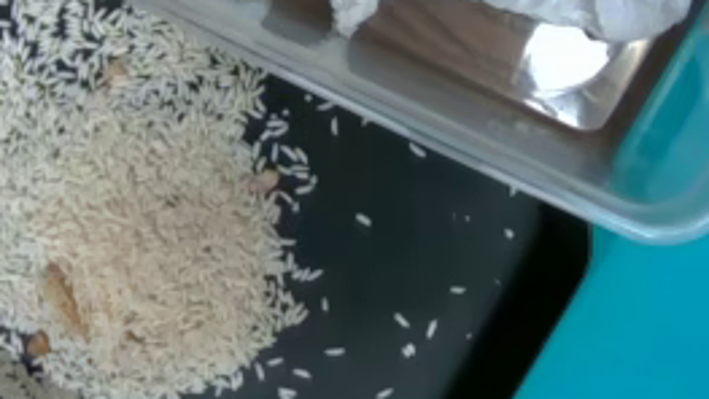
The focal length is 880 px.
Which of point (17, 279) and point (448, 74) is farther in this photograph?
point (17, 279)

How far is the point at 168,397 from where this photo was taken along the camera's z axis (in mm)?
328

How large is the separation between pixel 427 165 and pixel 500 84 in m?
0.037

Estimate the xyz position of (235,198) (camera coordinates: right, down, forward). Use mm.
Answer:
(-43, -1, 311)

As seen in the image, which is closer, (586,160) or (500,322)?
(586,160)

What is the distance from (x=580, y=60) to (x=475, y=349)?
0.348 ft

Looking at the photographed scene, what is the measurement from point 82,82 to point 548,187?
17.7 centimetres

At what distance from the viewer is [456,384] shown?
31.7 centimetres

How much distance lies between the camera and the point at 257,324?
1.048 feet

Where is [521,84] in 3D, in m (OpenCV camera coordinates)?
(0.056, -0.039, 0.297)

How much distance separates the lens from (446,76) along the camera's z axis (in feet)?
0.974

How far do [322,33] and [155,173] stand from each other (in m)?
0.086

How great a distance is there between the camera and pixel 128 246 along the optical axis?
317 millimetres

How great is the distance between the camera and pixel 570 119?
0.298m

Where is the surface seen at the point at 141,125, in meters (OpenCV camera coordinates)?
(-0.076, -0.027, 0.309)

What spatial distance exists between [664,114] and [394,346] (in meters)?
0.121

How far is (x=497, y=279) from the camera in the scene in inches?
12.21

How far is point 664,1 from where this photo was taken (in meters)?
0.267

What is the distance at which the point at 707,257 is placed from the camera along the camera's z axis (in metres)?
0.301

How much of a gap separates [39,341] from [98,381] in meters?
0.027
